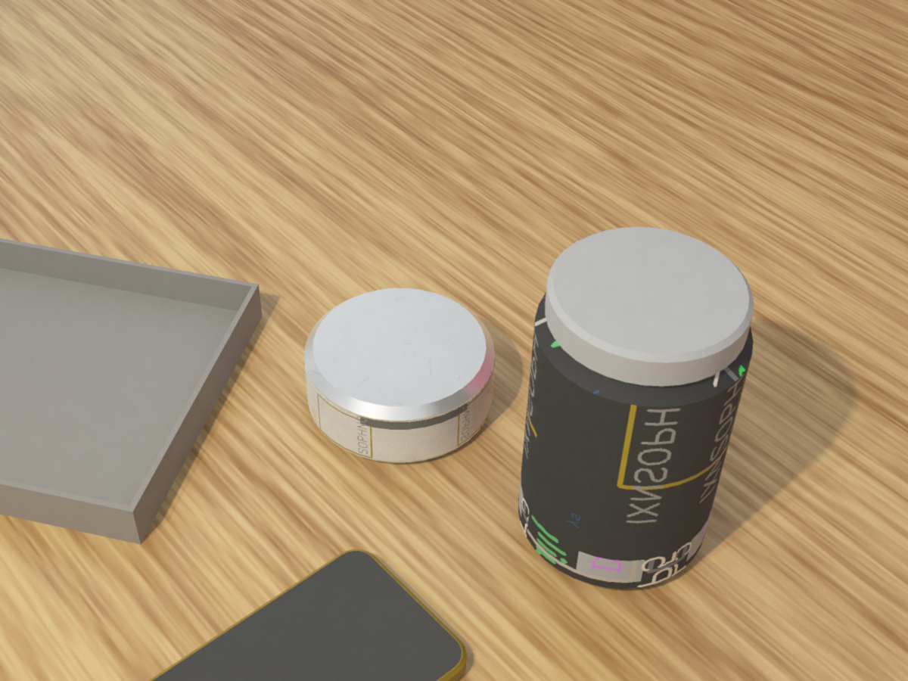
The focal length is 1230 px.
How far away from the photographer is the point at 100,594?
0.487 meters

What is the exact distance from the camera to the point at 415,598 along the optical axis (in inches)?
18.88

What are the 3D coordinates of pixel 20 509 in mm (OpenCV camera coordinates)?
(-180, 70, 509)

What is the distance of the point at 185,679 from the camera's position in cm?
45.1

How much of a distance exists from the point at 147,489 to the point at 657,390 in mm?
217

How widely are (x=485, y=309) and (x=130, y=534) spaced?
8.28 inches

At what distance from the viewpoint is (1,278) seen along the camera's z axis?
2.037 feet

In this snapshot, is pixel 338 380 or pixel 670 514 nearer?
pixel 670 514

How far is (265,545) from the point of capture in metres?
0.506

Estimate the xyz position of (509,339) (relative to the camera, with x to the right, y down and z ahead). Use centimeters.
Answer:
(2.7, -0.1, 60.1)

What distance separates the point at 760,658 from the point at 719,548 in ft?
0.173

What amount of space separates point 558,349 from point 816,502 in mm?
169

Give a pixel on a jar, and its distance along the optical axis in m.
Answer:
(632, 403), 0.417 m

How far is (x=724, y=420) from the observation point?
17.28 inches

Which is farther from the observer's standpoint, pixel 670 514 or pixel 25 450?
pixel 25 450

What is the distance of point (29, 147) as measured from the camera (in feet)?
2.334

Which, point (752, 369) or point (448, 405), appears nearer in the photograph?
point (448, 405)

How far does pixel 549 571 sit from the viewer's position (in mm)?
500
